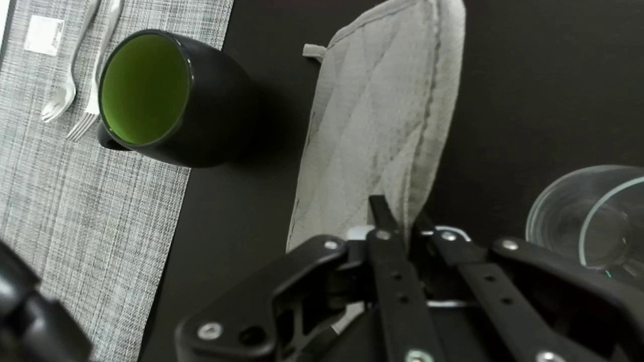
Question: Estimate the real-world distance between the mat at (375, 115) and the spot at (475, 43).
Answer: 16.4 centimetres

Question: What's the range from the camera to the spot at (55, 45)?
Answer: 45.4 centimetres

